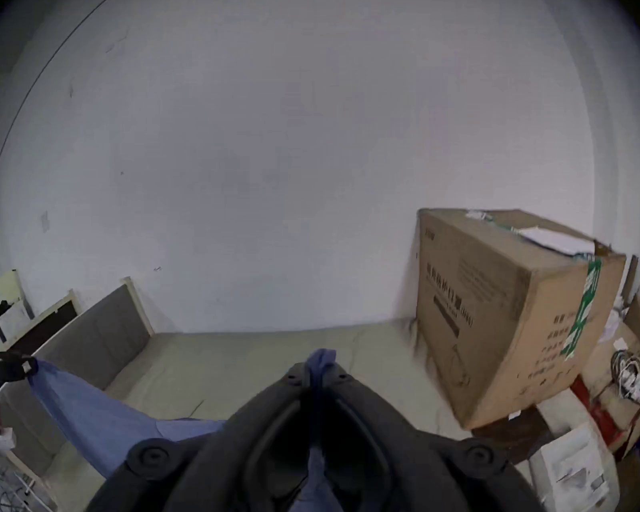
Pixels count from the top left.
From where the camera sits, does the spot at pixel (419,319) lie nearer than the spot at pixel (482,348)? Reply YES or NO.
NO.
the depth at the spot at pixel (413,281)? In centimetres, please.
93.7 cm.
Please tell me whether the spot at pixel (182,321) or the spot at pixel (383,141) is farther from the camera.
The spot at pixel (182,321).
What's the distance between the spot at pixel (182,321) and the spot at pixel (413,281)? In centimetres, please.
121.1 cm.
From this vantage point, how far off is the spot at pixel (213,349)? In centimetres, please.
93.6 cm.
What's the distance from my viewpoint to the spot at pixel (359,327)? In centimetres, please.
99.0 cm.
